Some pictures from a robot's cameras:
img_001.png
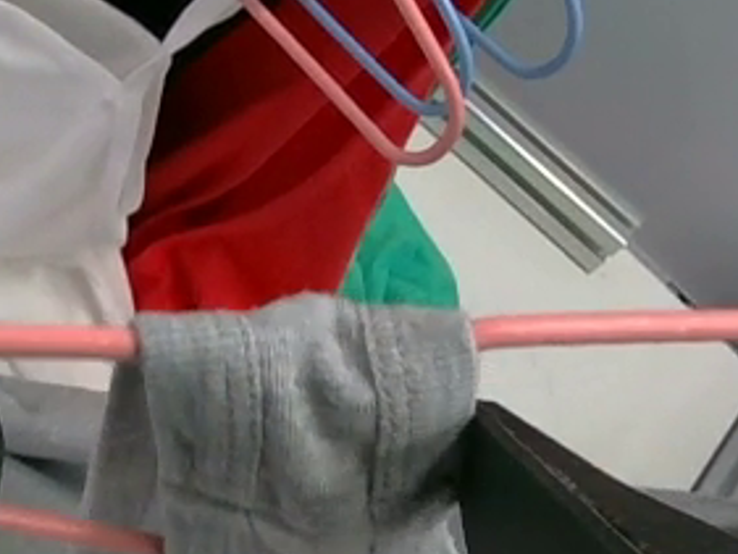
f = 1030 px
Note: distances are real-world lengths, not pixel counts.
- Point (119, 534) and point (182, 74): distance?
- roughly 270 millimetres
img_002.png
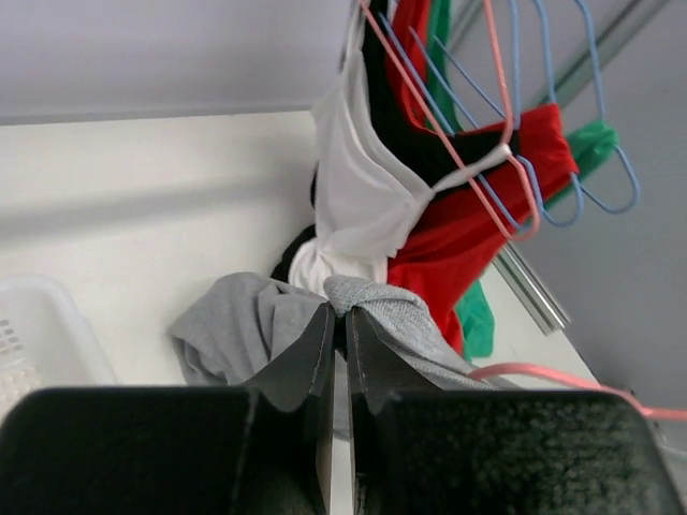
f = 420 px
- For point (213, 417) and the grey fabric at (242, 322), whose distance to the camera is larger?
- The grey fabric at (242, 322) is further.
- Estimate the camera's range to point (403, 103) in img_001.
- Point (403, 103) in img_001 sits about 317 millimetres away.
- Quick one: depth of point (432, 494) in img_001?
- Around 145 millimetres.
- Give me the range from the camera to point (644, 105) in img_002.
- Approximately 620 millimetres.
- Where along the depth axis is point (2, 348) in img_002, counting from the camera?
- About 400 millimetres.
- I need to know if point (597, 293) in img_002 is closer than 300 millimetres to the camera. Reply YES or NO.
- NO
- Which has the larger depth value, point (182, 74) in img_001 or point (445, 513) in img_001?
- Point (182, 74) in img_001 sits farther back.
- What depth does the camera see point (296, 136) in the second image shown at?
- The depth is 770 millimetres.
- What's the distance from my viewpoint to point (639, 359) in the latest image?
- 717 millimetres or so.
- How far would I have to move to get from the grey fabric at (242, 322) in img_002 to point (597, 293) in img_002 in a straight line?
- My estimate is 630 millimetres.
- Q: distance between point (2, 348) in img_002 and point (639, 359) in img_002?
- Straight line: 897 millimetres.
